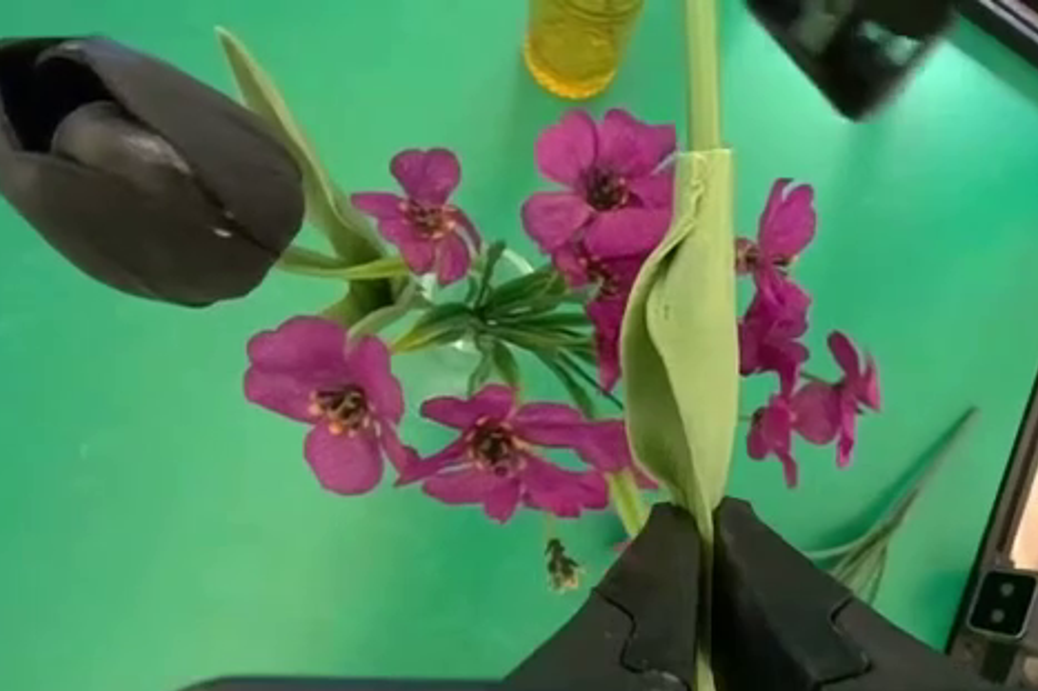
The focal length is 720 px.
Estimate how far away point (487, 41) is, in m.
0.452
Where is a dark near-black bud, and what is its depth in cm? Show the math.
Pixel: (134, 165)
Opposite edges: (66, 258), (175, 69)
Size in pixels = sqrt((175 - 66)^2 + (258 - 69)^2) = 218 px
Real size: about 3.0 cm
Depth = focal length * real size / size in pixels = 720 * 3.0 / 218 = 9.9 cm
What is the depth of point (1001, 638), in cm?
43.0
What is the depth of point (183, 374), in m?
0.372
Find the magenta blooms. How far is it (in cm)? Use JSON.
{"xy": [476, 434], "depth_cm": 13.2}
